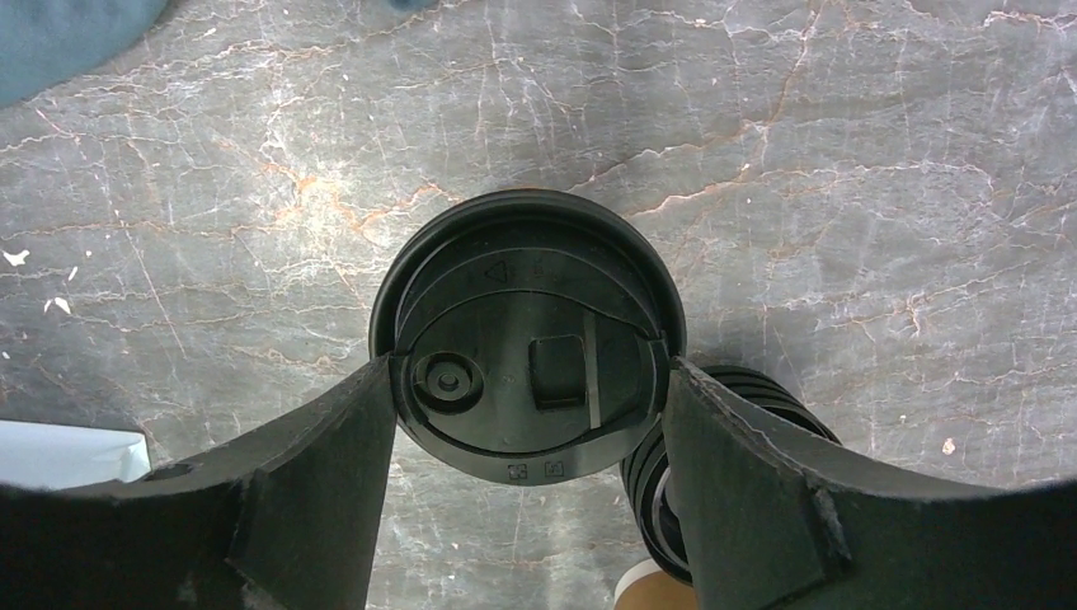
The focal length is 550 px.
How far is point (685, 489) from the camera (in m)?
0.124
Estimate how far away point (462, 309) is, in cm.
13.5
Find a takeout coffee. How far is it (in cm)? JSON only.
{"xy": [527, 337], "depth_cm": 13.7}
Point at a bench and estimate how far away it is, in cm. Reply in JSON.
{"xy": [824, 153], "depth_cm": 22.4}
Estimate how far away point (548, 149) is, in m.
0.221
